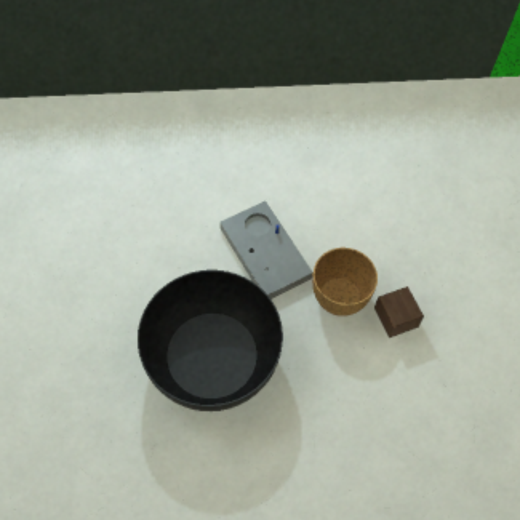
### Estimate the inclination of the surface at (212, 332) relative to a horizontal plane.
About 0°

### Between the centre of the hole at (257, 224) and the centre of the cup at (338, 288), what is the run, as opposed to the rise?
About 0.14 metres

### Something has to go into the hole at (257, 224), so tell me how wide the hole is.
About 0.04 metres

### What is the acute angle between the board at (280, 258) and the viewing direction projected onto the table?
About 31°

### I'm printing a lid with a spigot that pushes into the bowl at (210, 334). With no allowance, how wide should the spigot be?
About 0.17 metres

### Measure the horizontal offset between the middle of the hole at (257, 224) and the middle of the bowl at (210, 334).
About 0.19 metres

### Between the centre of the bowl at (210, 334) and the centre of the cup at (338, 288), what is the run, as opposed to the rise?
About 0.18 metres

